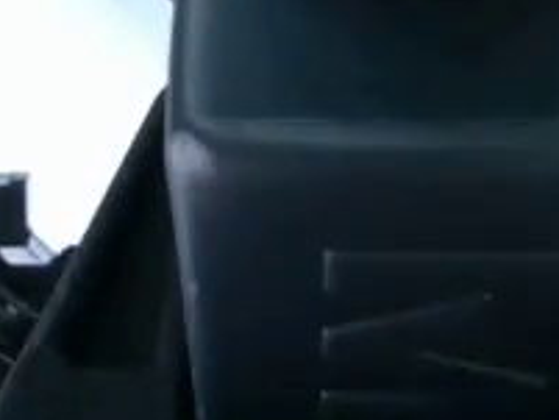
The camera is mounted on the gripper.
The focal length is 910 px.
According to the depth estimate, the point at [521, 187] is 0.06 metres from the camera.
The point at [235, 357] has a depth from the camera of 0.07 metres.
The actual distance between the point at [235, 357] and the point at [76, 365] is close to 0.02 metres.
